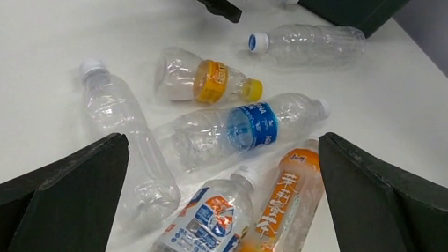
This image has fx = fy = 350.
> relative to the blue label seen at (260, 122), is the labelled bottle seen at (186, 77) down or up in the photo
up
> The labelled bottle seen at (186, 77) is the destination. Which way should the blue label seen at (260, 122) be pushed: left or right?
left
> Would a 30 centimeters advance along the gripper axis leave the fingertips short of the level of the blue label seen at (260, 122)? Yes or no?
no
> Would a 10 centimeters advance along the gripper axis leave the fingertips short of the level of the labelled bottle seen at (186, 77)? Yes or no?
yes
